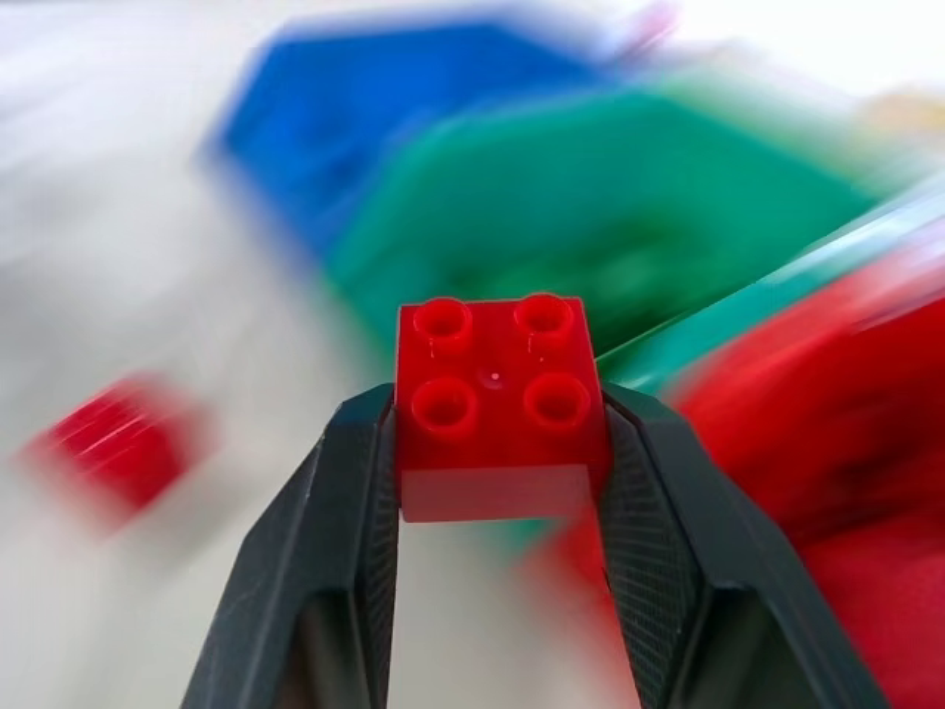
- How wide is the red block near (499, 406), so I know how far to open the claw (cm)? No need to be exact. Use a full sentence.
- For the red block near (499, 406), the width is 3 centimeters.
